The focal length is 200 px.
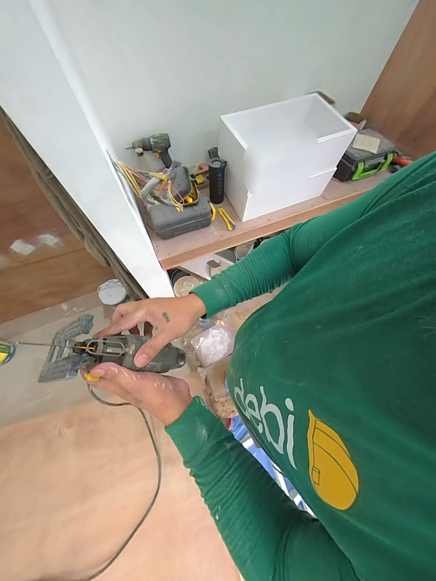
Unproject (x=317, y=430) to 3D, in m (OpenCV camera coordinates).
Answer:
(0.095, 0.133, 0.186)

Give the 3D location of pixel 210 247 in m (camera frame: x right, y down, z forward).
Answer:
(-0.035, -0.203, 0.926)

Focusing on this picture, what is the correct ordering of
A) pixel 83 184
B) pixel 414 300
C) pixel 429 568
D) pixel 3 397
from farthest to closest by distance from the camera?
pixel 3 397, pixel 83 184, pixel 414 300, pixel 429 568

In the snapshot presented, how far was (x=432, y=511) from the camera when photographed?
0.118 metres

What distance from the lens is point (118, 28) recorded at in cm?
61.4

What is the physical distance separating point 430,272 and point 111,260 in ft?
3.005

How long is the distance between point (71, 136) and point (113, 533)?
0.985 metres

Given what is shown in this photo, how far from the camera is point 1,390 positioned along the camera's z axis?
1289mm

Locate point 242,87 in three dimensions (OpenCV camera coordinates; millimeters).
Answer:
(91, -752, 727)

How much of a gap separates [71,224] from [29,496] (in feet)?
2.800

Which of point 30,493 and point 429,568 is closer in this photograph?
point 429,568

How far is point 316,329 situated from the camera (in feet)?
0.783

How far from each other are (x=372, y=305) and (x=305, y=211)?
3.081ft

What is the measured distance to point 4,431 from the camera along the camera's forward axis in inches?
26.08

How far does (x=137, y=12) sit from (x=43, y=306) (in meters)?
1.777

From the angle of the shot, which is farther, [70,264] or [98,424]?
[70,264]

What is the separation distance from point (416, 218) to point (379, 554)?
26.1 centimetres

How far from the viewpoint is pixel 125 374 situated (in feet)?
0.895

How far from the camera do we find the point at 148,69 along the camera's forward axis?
0.717 metres

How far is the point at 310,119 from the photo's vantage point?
93.3 cm

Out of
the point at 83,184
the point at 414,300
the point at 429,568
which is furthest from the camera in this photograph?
the point at 83,184

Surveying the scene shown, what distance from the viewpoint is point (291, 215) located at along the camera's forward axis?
38.37 inches

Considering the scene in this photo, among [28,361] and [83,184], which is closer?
[83,184]
